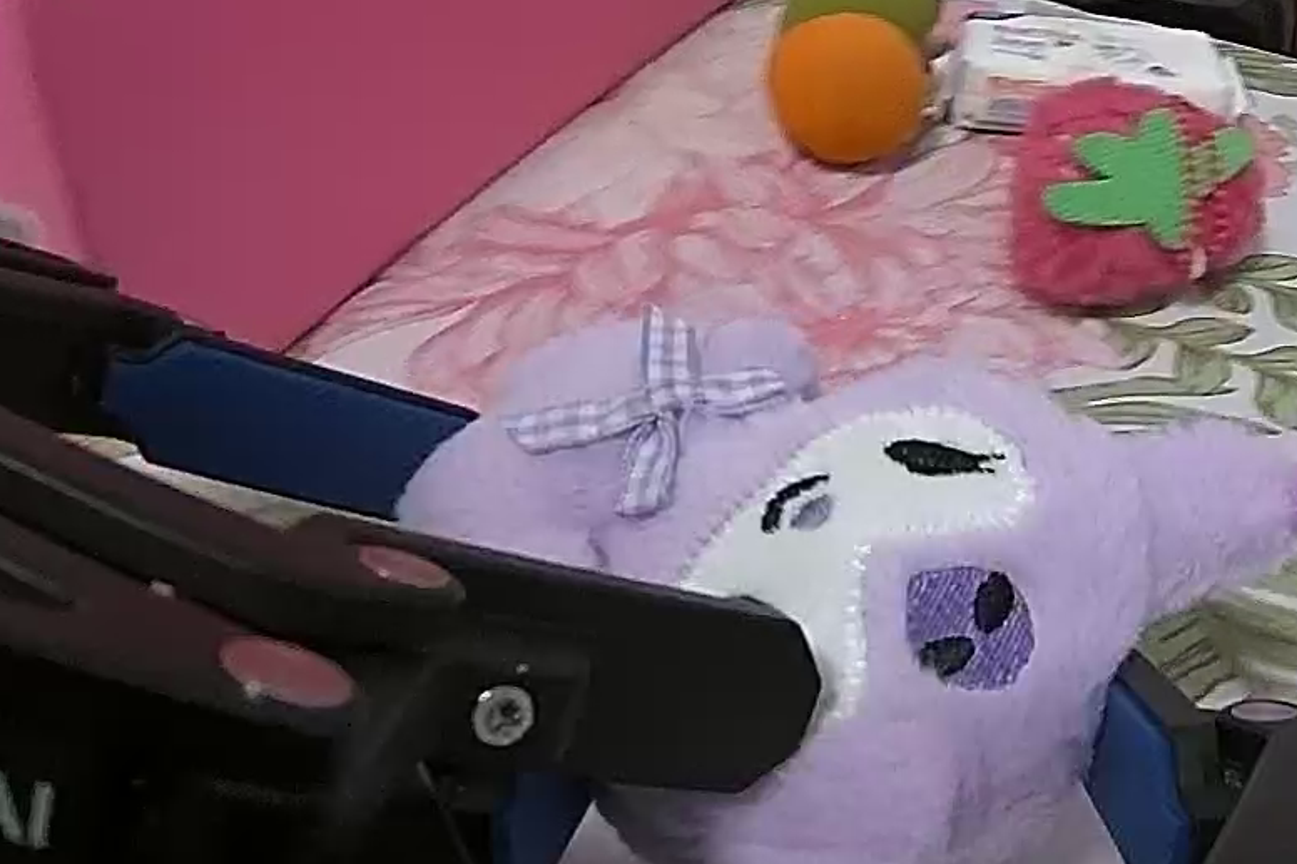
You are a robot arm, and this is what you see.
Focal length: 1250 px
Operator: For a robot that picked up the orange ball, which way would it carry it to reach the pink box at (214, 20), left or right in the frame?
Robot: Left
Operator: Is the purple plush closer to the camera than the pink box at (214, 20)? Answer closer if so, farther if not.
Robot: Closer
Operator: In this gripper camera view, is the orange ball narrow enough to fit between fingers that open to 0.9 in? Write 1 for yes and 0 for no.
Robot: 0
